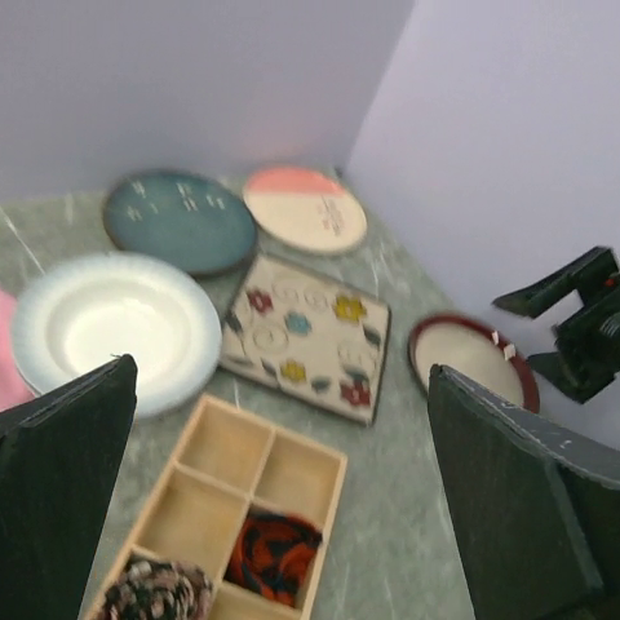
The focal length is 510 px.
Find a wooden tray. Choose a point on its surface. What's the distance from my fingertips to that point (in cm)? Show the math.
Where the fingertips would meet: pixel (281, 373), depth ≈ 14.9 cm
Wooden tray: pixel (235, 464), depth ≈ 52.0 cm
Forward = object depth − fingertip depth = 52.0 − 14.9 = 37.1 cm
Right of the fingertips ≈ -6.2 cm
Down from the fingertips ≈ 13.8 cm
Distance = √(forward² + right² + down²) = √(37.1² + (-6.2)² + 13.8²) = 40.1 cm
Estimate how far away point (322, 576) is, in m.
0.48
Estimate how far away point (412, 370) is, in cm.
68.8
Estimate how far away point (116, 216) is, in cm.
67.6
